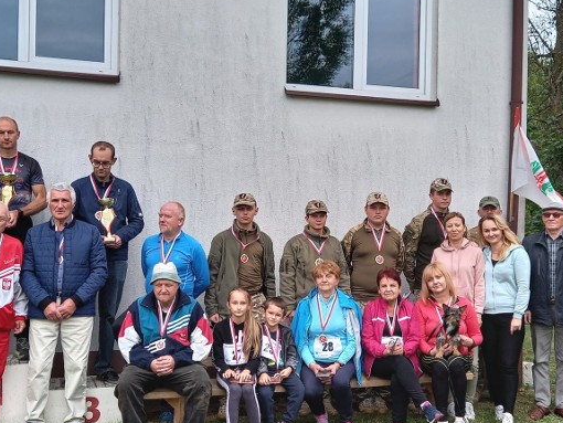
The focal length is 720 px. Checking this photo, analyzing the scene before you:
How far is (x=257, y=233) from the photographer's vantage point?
6.16 metres

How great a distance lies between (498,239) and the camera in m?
6.02

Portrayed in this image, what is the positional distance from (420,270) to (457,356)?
1.17 meters

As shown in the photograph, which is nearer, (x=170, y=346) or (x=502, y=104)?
(x=170, y=346)

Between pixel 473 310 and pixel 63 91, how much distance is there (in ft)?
12.8

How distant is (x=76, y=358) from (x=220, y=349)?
1099 mm

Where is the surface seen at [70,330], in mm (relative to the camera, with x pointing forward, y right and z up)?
(5471, -1610, -910)

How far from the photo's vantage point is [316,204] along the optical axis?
20.1 ft

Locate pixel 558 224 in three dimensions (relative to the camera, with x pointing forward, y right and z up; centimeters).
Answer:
(612, 239, -12)

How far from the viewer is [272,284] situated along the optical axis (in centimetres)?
613

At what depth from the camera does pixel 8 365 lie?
18.2ft

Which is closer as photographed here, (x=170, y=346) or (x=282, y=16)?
(x=170, y=346)

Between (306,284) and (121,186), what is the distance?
1.75m

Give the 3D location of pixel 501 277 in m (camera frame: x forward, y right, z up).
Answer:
(5.94, 1.85, -0.56)

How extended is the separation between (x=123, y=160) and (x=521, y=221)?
4.12 m

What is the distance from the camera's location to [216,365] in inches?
213

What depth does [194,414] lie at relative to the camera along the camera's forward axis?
5072mm

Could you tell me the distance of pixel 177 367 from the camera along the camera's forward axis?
5.24 meters

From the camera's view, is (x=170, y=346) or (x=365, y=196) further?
(x=365, y=196)

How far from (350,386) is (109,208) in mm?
2399

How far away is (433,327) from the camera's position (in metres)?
5.70
